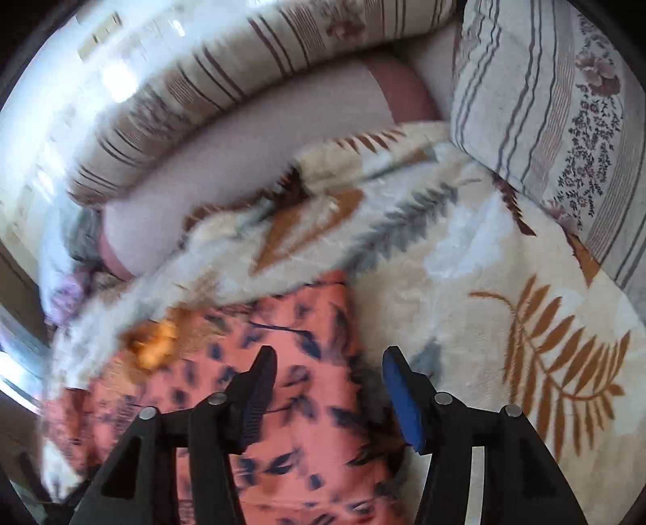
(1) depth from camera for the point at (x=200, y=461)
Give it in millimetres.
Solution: 47 mm
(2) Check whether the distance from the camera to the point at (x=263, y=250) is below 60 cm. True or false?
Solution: true
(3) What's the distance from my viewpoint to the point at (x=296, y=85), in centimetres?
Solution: 29.5 cm
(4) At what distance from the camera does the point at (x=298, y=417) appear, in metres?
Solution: 0.144 m
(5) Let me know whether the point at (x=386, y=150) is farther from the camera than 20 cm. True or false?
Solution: true
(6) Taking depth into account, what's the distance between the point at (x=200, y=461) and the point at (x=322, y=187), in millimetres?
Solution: 327 mm
